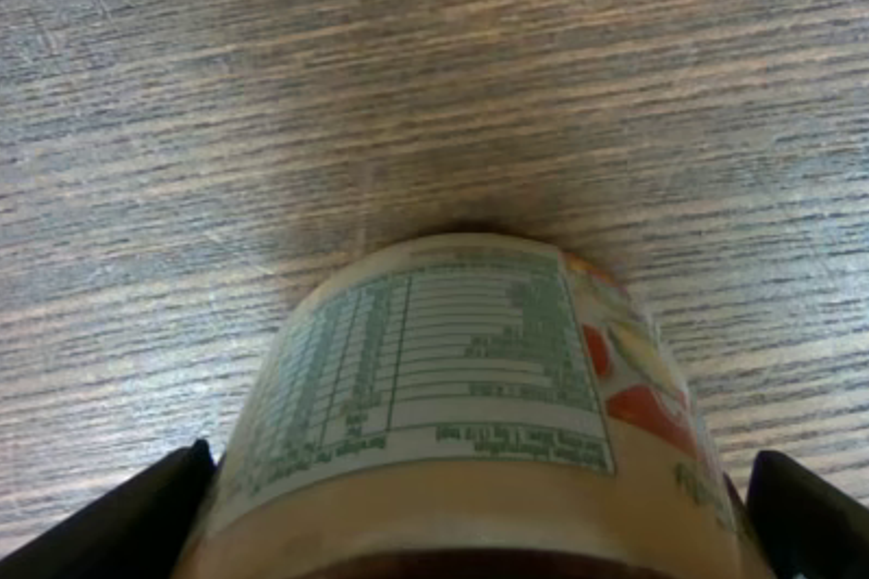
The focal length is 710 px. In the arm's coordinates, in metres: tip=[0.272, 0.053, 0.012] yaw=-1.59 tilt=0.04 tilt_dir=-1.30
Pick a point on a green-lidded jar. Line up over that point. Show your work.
Green-lidded jar: pixel (445, 379)
Spot straight below the gripper: (474, 372)
Gap right in the picture ≈ -0.003 m
Gap up in the picture ≈ 0.025 m
Picture right, in the arm's axes = (cos(yaw), sin(yaw)) = (cos(-1.59), sin(-1.59)) = (-0.019, -1.000)
Picture up, in the arm's axes = (-sin(yaw), cos(yaw)) = (1.000, -0.019)
Move = gap right * picture right + gap up * picture up = -0.003 * (-0.019, -1.000) + 0.025 * (1.000, -0.019) = (0.025, 0.003) m
Target = tip + move = (0.272, 0.053) + (0.025, 0.003) = (0.297, 0.056) m
Distance to move = sqrt(0.025^2 + 0.003^2) = 0.025 m
Lined up before moving (within 0.02 m)? 0.025 >= 0.02, so no
